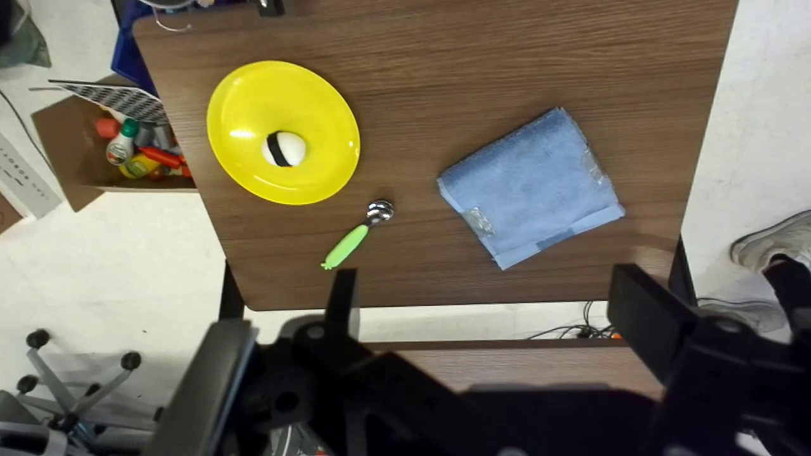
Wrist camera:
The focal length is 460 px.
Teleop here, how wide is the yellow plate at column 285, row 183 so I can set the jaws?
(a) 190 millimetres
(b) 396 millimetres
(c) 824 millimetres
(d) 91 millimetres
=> (a)
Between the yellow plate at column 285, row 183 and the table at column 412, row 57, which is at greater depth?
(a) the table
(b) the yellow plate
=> (b)
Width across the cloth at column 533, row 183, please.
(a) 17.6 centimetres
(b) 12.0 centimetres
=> (a)
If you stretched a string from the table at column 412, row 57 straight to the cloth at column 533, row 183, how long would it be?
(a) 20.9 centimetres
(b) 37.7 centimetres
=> (a)
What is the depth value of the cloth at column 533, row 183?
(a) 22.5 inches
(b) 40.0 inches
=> (a)
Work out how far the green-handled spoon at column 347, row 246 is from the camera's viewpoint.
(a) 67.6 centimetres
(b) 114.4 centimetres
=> (a)
